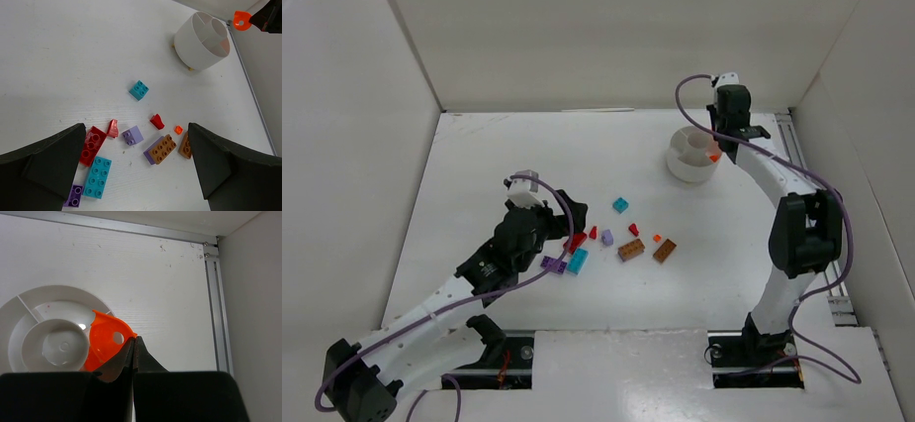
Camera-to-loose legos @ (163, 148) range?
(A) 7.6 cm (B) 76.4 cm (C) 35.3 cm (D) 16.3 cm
(C)
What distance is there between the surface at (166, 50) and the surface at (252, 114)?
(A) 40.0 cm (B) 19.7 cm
(A)
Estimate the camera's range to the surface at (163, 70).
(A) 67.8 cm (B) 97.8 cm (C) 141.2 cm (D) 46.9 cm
(D)
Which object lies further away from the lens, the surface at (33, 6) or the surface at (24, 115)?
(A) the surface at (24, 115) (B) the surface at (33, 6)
(B)
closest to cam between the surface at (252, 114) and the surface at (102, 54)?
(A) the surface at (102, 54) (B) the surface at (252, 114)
(A)
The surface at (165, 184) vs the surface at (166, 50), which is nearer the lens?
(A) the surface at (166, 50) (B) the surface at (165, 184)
(B)
